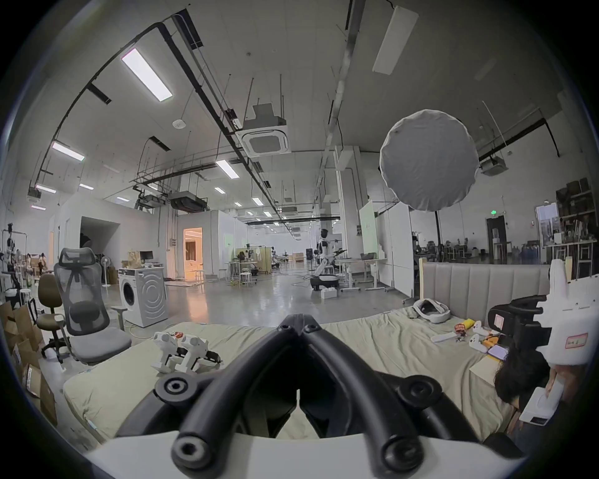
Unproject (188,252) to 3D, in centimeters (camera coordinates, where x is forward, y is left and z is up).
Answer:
(682.2, 484.6, -50.6)

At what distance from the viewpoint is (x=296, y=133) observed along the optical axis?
18.335ft

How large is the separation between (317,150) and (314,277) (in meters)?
5.100

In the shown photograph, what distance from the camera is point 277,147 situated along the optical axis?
3.495 m

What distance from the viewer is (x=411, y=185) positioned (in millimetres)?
1184

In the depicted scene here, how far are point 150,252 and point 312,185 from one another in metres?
7.803

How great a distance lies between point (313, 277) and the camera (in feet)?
14.447

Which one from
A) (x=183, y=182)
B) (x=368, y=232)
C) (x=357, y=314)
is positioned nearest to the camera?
(x=357, y=314)

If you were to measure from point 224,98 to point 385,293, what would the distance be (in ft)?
20.897

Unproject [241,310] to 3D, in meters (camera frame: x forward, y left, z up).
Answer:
(3.086, 1.087, -1.331)

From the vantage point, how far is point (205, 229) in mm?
6893

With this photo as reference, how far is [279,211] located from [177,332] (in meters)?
7.342

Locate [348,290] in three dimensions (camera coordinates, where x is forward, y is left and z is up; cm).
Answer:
(404.6, -118.4, -120.6)

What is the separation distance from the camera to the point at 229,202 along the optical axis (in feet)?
25.668

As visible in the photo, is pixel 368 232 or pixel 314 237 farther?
pixel 314 237

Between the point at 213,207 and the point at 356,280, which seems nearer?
the point at 356,280

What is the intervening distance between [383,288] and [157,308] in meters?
4.445

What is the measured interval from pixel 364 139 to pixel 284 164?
3655 mm

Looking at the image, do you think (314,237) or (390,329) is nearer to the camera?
(390,329)

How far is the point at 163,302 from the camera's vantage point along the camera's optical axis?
2109 millimetres

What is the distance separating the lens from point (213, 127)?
4547 mm

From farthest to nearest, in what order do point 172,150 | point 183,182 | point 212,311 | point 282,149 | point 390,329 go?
1. point 183,182
2. point 172,150
3. point 282,149
4. point 212,311
5. point 390,329

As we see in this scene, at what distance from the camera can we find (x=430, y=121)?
0.805 m
